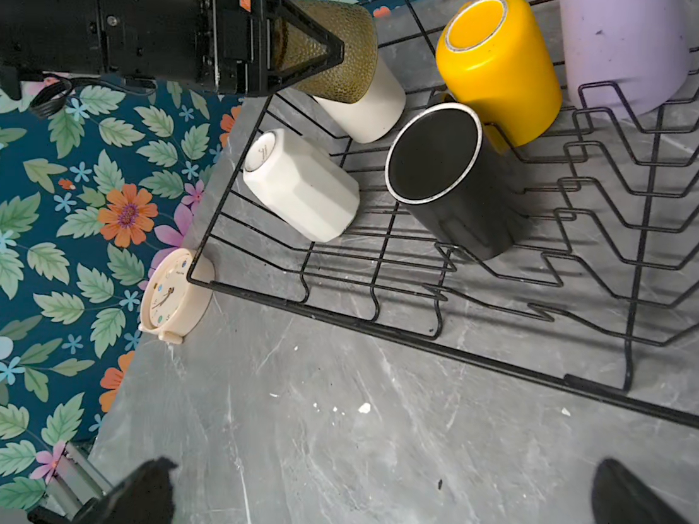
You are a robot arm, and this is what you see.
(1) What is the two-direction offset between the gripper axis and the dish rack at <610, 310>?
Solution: Right 174 mm, then down 97 mm.
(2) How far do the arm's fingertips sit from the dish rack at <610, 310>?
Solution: 276 mm.
